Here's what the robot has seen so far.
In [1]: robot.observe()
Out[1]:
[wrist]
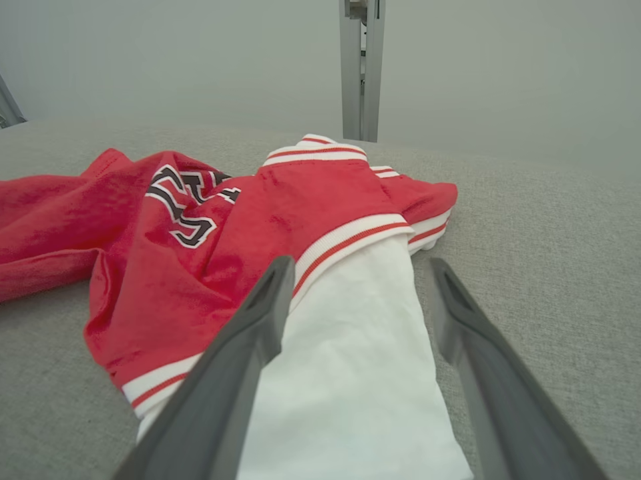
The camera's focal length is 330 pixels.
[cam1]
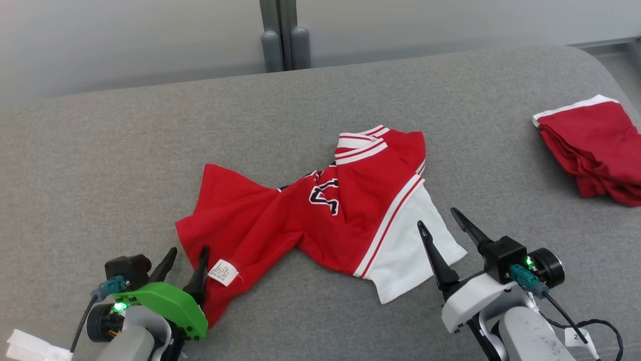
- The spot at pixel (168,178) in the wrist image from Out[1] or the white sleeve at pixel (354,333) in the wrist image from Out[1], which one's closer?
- The white sleeve at pixel (354,333) in the wrist image from Out[1]
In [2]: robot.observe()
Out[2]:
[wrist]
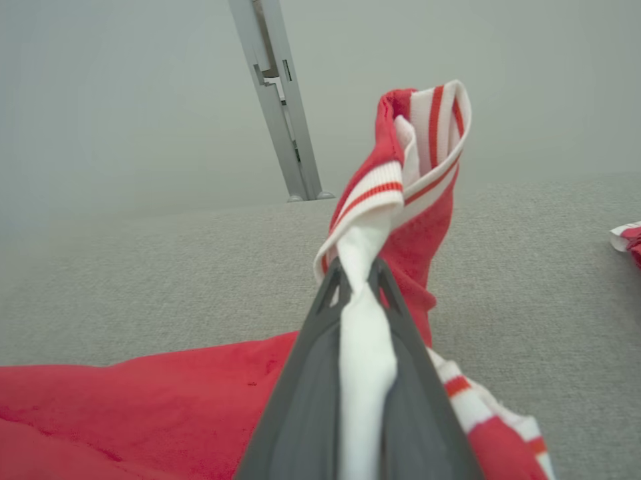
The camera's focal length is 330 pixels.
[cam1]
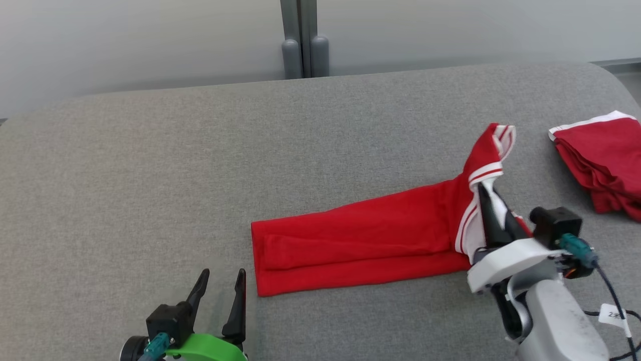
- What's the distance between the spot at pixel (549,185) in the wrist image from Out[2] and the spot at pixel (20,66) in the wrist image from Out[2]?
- 0.911 m
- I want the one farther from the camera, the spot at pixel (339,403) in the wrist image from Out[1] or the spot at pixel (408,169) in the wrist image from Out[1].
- The spot at pixel (408,169) in the wrist image from Out[1]
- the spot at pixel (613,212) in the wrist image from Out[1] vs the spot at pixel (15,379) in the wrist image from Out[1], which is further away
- The spot at pixel (613,212) in the wrist image from Out[1]
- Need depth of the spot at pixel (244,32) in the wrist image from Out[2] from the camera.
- 0.558 m
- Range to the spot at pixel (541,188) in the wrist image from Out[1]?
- 0.289 m
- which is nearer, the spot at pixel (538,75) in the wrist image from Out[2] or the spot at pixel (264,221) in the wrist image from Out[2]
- The spot at pixel (264,221) in the wrist image from Out[2]
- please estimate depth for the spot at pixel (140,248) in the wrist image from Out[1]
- 0.173 m
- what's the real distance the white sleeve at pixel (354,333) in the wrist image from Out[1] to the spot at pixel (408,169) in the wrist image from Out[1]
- 0.216 m
